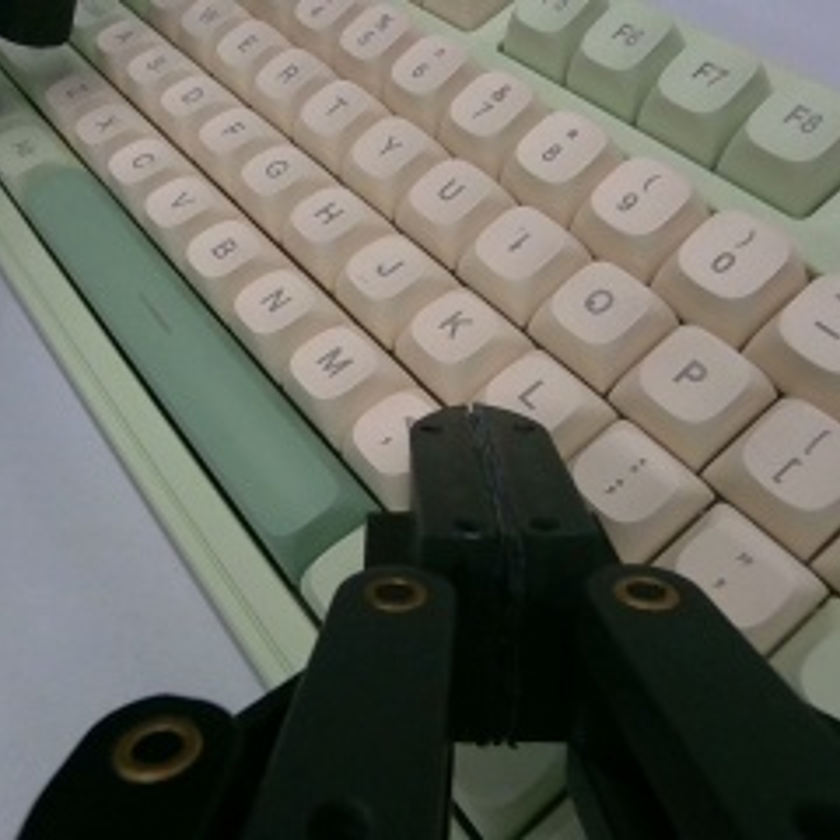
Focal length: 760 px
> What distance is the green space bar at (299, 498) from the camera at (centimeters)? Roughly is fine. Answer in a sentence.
Relative to the camera, the green space bar at (299, 498) sits at a depth of 12 centimeters.
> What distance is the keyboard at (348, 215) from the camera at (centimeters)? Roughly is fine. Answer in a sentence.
In this image, the depth of the keyboard at (348, 215) is roughly 15 centimeters.
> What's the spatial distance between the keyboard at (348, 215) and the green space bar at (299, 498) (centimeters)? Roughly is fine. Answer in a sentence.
As the crow flies, the keyboard at (348, 215) to the green space bar at (299, 498) is 6 centimeters.
